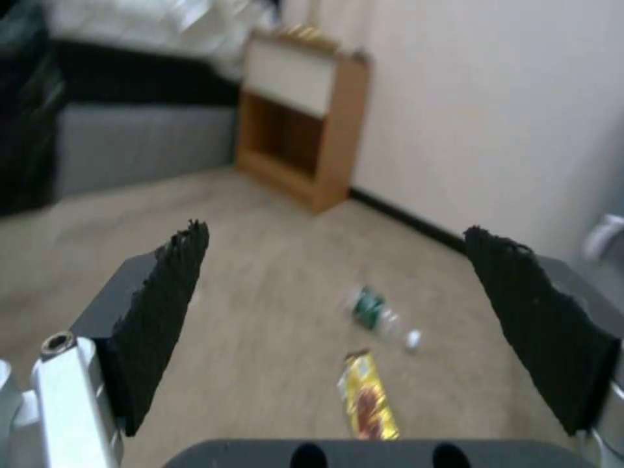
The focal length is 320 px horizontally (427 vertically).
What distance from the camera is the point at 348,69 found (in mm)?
1092

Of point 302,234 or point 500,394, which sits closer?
point 500,394

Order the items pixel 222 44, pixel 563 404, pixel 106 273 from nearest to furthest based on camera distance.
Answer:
1. pixel 563 404
2. pixel 106 273
3. pixel 222 44

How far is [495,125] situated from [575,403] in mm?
1214

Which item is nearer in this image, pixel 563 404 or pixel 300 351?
pixel 563 404

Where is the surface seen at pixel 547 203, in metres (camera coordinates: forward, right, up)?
(1.057, 0.793, 0.079)

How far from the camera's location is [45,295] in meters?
0.58

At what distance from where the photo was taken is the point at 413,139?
1248 mm

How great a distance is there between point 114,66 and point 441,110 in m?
1.09

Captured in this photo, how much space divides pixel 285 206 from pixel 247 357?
2.103ft

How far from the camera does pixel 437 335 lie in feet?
2.56

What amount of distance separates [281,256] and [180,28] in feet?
1.99

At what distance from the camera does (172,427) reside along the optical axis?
455 millimetres

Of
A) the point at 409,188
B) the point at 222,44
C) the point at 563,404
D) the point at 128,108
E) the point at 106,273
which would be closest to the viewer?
the point at 563,404

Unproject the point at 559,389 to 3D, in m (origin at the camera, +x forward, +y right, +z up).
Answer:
(0.083, 0.066, -0.031)

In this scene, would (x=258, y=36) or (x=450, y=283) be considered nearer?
(x=450, y=283)

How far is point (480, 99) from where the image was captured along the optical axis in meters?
1.11

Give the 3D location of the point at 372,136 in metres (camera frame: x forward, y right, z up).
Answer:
(1.331, 0.251, 0.311)

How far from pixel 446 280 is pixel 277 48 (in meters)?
0.83

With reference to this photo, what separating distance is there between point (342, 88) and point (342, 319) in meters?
0.64

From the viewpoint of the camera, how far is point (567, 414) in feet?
0.27

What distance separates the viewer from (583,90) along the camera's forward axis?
96.8cm

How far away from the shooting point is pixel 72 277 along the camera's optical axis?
0.64 m
